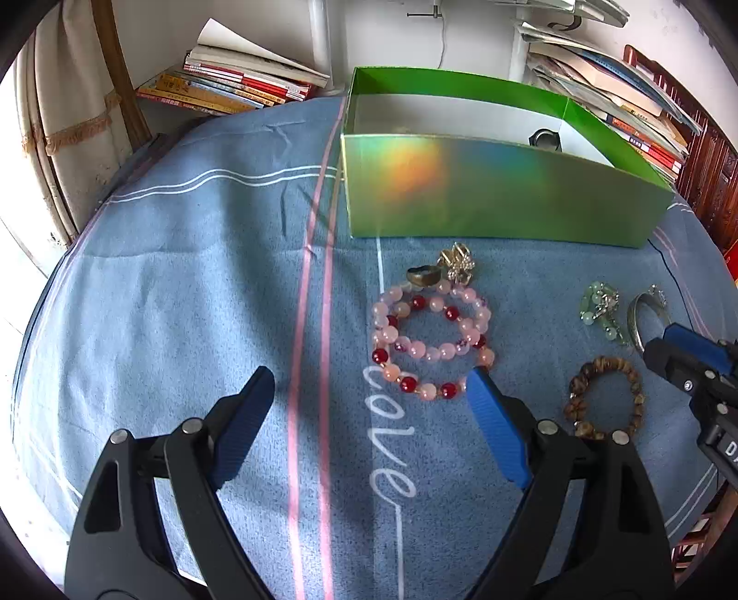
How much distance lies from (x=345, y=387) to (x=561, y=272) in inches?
6.28

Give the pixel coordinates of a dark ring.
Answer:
(423, 276)

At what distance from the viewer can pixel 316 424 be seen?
4.65 inches

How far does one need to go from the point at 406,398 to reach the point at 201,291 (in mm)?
143

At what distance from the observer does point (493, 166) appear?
0.13 metres

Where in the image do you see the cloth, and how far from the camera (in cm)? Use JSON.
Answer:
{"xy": [184, 276], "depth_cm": 17.3}

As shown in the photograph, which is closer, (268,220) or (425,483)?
(425,483)

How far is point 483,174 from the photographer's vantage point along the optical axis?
13.7 centimetres

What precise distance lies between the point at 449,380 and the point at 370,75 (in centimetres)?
30.1

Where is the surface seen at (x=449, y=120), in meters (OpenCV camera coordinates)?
(0.097, -0.205, 0.283)

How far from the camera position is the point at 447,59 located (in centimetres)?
39.1

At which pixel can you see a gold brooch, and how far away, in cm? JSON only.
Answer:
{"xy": [456, 262], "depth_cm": 15.3}

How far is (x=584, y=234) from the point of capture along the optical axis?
168 millimetres

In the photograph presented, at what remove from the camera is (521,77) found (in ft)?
1.12

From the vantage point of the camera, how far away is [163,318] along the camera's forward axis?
15.3 cm

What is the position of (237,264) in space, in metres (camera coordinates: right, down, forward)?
(-0.085, -0.019, 0.170)

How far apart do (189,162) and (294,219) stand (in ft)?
0.70

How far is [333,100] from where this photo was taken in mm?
332

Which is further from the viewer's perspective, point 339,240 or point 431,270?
point 339,240

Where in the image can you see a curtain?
(69, 138)

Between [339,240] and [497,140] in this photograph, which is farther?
[339,240]
